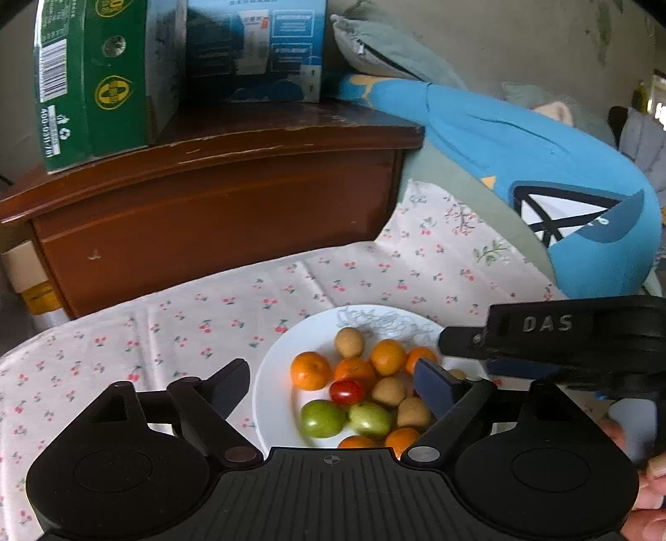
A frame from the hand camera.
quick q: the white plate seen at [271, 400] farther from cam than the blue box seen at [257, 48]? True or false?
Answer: False
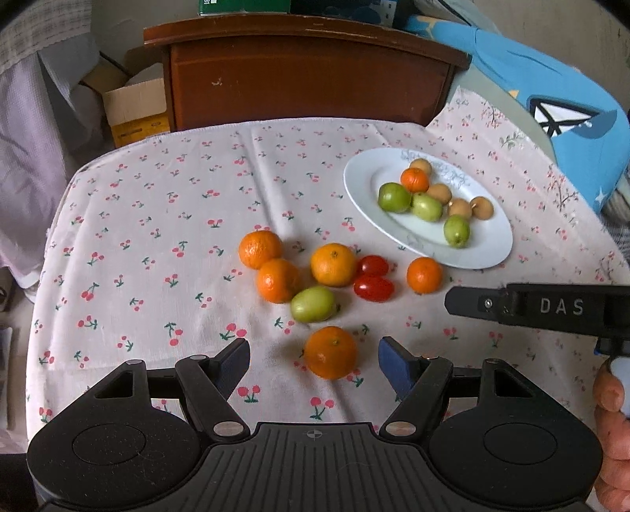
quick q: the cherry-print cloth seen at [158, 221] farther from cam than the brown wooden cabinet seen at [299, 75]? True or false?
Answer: False
